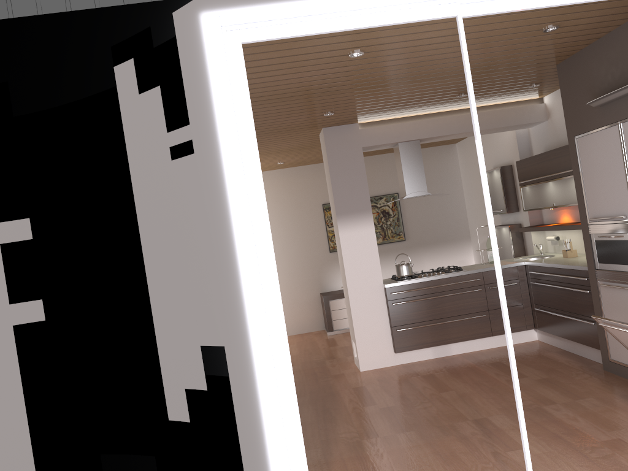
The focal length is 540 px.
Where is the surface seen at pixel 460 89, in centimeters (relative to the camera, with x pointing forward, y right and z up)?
(511, 138, 138)

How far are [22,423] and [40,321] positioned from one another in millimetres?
446

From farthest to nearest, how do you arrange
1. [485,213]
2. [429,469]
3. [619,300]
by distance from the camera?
1. [485,213]
2. [619,300]
3. [429,469]

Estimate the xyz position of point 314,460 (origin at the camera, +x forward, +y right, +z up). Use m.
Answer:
(3.81, 0.01, -1.57)

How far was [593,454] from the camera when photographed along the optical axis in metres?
3.26

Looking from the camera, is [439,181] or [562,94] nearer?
[562,94]

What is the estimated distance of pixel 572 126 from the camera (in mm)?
4662

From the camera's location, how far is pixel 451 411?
434cm

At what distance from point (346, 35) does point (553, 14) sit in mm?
1344

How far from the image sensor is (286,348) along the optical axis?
2485 mm

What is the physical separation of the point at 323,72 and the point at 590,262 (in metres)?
2.84

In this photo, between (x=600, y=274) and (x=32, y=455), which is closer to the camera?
(x=32, y=455)

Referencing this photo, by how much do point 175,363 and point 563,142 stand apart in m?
5.08

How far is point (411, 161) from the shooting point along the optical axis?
6.10 m

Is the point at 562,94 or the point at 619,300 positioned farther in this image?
the point at 562,94

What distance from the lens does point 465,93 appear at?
533cm

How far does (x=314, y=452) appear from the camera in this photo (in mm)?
3935

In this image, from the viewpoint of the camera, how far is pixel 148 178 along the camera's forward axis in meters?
2.42

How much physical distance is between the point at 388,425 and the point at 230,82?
2.97m

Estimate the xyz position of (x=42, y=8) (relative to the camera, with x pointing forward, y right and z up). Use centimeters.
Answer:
(239, -119, 99)

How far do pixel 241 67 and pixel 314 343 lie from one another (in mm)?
5888

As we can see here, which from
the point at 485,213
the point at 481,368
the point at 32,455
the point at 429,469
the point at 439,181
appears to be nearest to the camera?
the point at 32,455

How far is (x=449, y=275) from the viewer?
5965 mm
